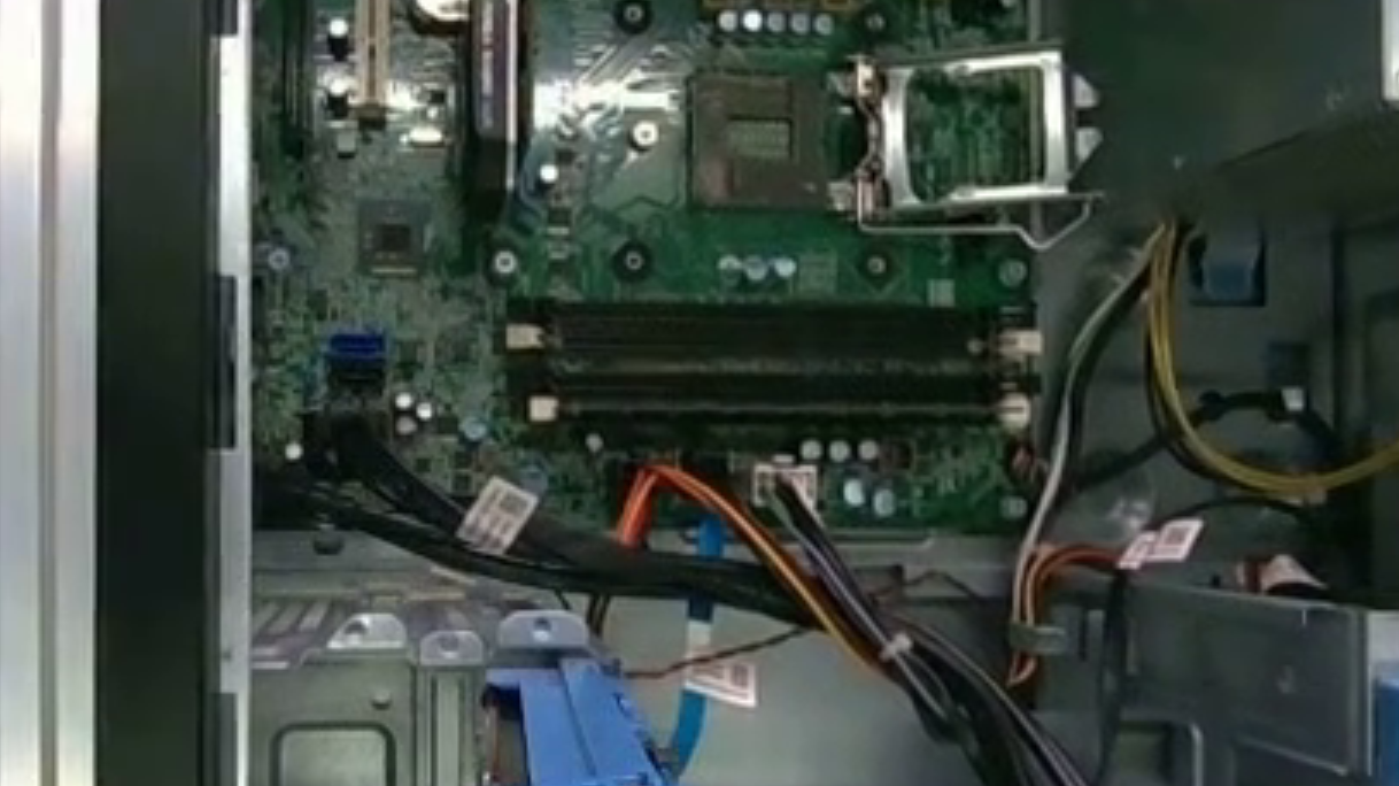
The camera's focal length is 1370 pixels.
[INFO] Euclidean the motherboard at pixel 656,98–the chip at pixel 756,125: 0.032 m
[INFO] width of the chip at pixel 756,125: 0.040 m
[INFO] camera range to the chip at pixel 756,125: 0.417 m
